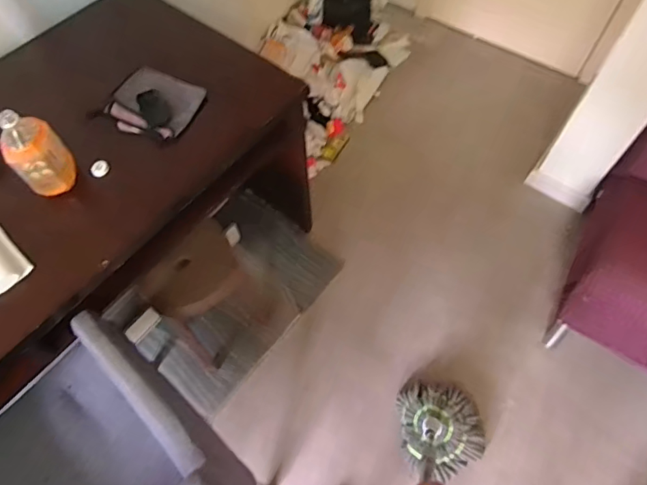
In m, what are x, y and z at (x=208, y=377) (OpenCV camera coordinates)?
(-0.361, 0.415, 1.573)

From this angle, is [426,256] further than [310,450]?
Yes

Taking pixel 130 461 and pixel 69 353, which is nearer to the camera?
pixel 130 461

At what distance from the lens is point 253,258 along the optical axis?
5.717ft

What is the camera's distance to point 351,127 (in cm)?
200.5

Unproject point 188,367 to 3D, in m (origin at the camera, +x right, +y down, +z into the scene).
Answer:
(-0.426, 0.385, 1.575)

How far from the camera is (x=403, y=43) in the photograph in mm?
2237

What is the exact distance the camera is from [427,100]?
2.056 meters

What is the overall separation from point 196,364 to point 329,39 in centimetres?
153.6

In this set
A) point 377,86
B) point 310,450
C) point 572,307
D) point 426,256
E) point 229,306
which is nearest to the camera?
point 572,307

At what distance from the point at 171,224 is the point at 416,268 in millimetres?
1051

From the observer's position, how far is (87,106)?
132.6cm

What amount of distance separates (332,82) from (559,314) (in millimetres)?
1312

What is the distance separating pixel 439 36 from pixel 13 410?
2.158m

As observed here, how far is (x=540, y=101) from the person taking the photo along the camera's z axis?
2020mm

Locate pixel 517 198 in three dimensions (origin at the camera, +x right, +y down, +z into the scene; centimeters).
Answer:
(76.5, -17.8, 188.9)

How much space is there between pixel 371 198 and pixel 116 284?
118.5cm

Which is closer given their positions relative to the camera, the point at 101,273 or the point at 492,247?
the point at 101,273

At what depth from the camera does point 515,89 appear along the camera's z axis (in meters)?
2.049

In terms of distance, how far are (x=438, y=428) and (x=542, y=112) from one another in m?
1.357

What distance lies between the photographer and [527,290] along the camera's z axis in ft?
5.683

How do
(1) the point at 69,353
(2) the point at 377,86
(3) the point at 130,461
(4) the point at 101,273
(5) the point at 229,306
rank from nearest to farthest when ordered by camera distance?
1. (4) the point at 101,273
2. (3) the point at 130,461
3. (1) the point at 69,353
4. (5) the point at 229,306
5. (2) the point at 377,86

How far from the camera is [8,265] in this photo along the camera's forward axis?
3.005 ft
